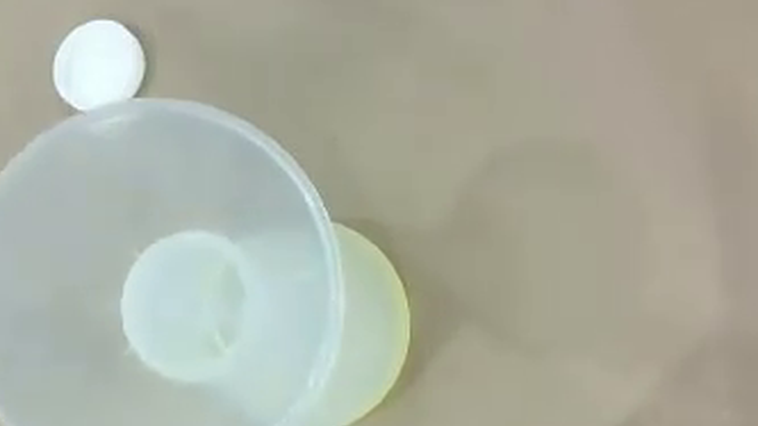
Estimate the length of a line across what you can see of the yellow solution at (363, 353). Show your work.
Actual size ≈ 8.3 cm
Opposite edges: (354, 421), (378, 248)
Size in the image = √((378 - 354)² + (421 - 248)²) = 175 px
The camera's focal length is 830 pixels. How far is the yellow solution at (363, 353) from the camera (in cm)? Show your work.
Depth = focal length × actual size / size in the image = 830 × 8.3 / 175 = 39.4 cm
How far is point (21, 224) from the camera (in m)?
0.219
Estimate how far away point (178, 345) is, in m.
0.256
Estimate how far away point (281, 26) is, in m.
0.436
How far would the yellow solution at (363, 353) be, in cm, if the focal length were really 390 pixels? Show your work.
Depth = focal length × actual size / size in the image = 390 × 8.3 / 175 = 18.5 cm
